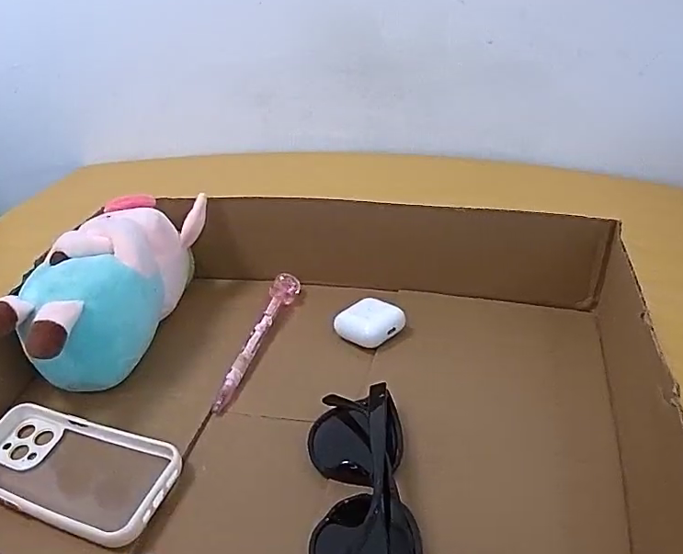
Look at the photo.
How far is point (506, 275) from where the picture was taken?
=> 44.4 centimetres.
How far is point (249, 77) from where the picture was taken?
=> 89.6 centimetres.
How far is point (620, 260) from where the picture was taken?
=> 37.3 centimetres.
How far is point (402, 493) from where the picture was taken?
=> 28.5 centimetres.
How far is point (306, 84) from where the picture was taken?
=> 88.2 centimetres.
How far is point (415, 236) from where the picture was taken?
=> 44.9 centimetres.
